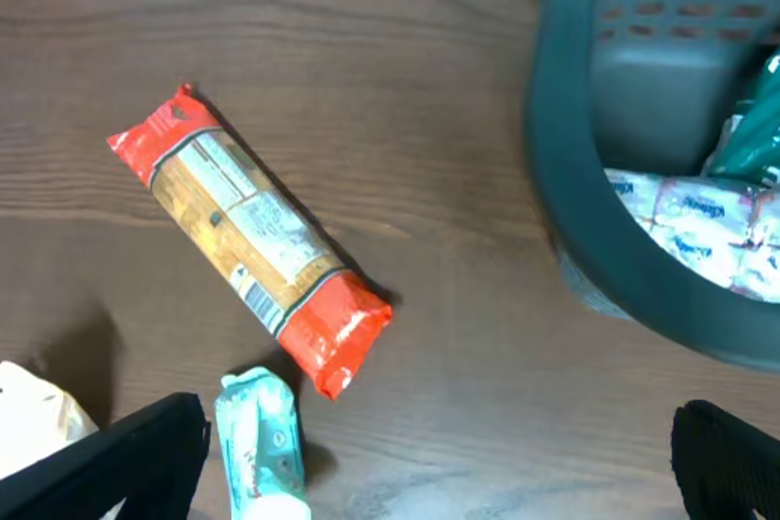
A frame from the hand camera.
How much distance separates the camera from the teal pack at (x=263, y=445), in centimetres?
Its depth is about 35.2 centimetres.
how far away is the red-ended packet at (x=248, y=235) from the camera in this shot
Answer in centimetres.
It's roughly 39.3 centimetres from the lens.
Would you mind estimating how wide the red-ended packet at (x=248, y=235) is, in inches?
roughly 3.3 inches
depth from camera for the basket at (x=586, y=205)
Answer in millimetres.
Somewhere near 132 millimetres.
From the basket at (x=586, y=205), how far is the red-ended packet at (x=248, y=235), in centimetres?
The distance is about 32.4 centimetres.
